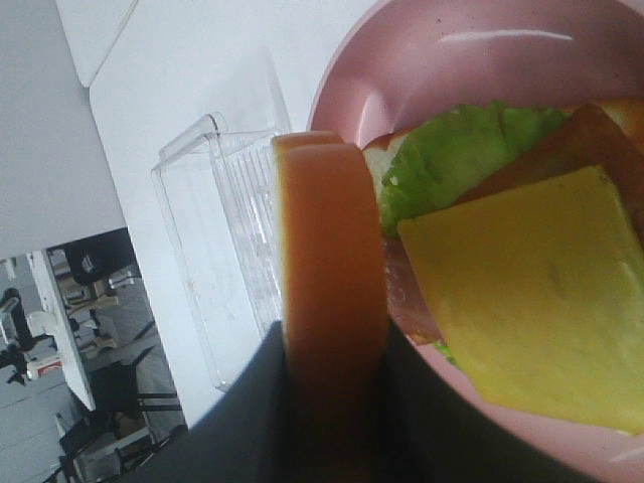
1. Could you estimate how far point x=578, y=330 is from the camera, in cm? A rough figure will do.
16
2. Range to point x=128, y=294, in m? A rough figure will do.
3.91
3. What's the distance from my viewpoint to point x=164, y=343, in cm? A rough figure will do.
73
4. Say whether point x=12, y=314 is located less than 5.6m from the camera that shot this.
Yes.
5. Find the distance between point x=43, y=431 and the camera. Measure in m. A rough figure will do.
3.92
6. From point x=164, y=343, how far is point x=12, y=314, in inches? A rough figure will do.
77
